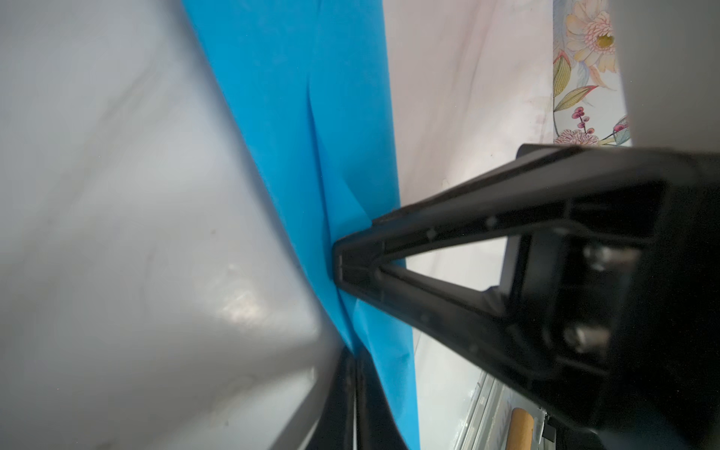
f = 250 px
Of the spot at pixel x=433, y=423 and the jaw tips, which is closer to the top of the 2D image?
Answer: the jaw tips
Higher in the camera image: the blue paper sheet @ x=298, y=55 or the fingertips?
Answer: the blue paper sheet @ x=298, y=55
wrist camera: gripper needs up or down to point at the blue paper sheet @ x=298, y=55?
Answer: up
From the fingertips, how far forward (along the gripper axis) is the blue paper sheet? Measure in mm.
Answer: 18
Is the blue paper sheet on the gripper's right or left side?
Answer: left
